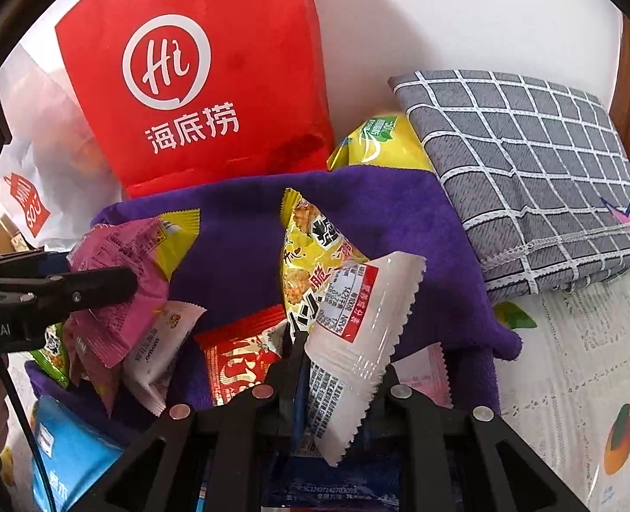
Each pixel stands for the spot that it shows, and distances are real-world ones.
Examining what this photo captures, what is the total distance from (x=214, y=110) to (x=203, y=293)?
142 mm

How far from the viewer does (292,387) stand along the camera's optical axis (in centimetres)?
7.9

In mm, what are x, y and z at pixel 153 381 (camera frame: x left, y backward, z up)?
(95, -124, -70)

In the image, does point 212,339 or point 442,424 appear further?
point 212,339

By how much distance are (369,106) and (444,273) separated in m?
0.226

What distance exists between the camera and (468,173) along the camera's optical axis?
161 mm

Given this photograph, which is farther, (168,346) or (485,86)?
(485,86)

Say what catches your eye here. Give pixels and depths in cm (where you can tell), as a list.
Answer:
- blue packet (335,486): 6.7 cm
- fruit-print tablecloth (589,367)
- yellow snack packet (307,253): 13.3 cm
- towel (237,227): 22.5 cm
- red packet (237,359): 12.5 cm
- pink packet (140,310): 12.2 cm

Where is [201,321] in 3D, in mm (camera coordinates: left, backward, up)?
(78, -170, -43)

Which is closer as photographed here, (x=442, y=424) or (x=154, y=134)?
(x=442, y=424)

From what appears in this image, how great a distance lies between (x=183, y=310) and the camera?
0.155 metres

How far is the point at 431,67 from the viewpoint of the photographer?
0.228 m

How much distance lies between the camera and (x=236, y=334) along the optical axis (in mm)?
135

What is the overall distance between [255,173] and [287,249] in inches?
4.78

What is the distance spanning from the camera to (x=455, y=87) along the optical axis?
19.9cm

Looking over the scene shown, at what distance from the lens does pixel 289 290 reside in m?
0.131

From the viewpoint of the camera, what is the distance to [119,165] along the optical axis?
218mm

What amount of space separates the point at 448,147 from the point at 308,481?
8.59 inches
